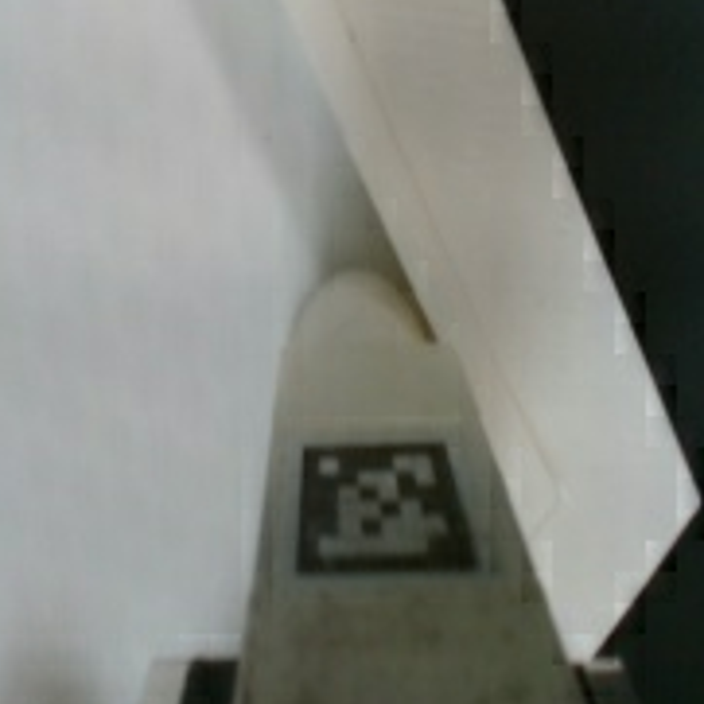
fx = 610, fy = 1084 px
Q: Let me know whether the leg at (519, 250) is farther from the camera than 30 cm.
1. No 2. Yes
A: 1
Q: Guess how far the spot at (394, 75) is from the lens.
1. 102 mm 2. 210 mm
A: 1
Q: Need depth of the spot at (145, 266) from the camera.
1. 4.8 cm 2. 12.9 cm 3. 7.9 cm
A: 2
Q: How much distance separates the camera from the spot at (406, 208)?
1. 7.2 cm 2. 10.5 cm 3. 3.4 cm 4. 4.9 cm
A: 2
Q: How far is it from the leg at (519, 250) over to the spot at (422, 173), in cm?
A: 1.9 cm
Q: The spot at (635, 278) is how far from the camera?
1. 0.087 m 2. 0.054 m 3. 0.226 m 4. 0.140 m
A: 4
